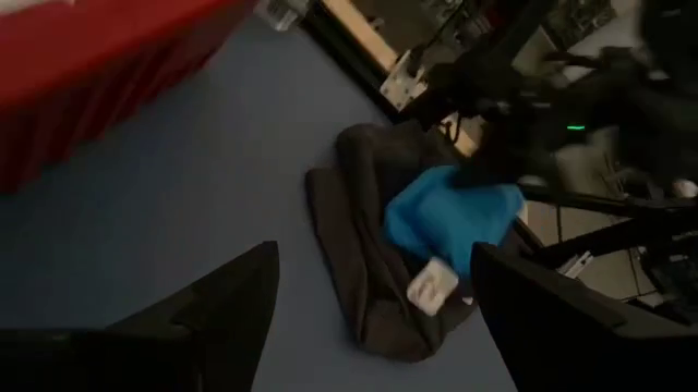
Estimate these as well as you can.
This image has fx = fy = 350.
estimated depth of pixel 528,43 (centimeters) ... 49.1
estimated depth of the small white tag at 432,285 (centimeters) ... 37.0
estimated depth of pixel 398,84 (centimeters) ... 61.8
estimated depth of pixel 315,47 (centimeters) ... 53.9
